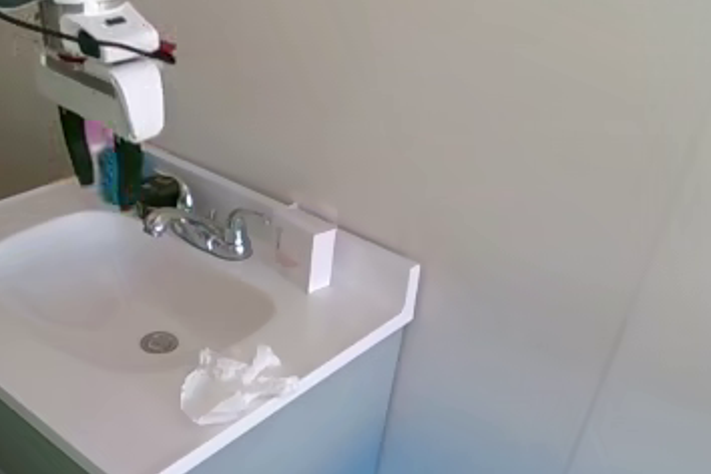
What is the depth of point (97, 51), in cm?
74.7
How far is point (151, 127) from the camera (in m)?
0.793
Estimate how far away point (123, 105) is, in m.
0.776
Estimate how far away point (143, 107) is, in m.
0.777
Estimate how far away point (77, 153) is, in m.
0.914
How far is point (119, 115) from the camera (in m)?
0.792
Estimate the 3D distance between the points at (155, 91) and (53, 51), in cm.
14.2
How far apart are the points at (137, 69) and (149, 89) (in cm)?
2.2
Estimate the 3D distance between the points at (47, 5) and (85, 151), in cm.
19.0
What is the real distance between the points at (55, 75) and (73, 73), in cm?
3.5
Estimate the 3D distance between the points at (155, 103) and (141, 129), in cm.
2.9
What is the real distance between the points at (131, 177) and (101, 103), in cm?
8.9
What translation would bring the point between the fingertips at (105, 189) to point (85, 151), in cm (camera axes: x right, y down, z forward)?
-2.5, -4.6, 0.6
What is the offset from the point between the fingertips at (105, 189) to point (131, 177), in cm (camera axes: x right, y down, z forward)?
3.7, -0.4, -4.9
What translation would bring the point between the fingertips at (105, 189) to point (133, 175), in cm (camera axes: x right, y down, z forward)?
3.9, -0.6, -4.8
